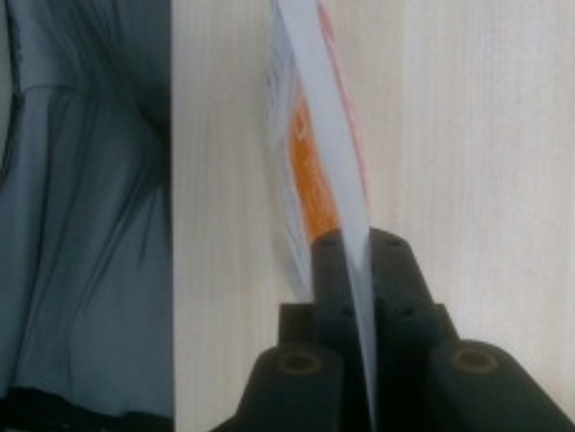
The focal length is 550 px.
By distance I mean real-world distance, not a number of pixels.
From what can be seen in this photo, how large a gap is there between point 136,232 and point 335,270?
0.264 m

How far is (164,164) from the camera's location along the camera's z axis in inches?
14.20

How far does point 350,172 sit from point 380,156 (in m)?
0.147

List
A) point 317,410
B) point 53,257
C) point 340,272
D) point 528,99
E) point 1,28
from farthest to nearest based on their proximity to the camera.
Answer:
point 53,257 → point 1,28 → point 528,99 → point 340,272 → point 317,410

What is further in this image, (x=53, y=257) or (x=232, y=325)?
(x=53, y=257)

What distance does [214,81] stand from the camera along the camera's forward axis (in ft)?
0.874

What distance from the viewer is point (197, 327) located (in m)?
0.274

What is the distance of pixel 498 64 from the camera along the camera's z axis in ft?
0.829

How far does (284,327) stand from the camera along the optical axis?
89 millimetres

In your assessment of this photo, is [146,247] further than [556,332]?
Yes

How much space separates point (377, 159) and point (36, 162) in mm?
187

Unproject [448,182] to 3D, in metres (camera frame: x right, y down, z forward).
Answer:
(0.077, -0.016, 0.258)

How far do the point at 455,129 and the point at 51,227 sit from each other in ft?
0.767

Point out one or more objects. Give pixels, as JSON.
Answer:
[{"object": "film", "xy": [327, 146]}]

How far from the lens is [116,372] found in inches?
13.58

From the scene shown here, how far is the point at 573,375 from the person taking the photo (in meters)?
0.257

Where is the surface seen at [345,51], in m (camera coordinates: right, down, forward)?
(0.028, -0.077, 0.259)

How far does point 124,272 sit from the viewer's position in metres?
0.337
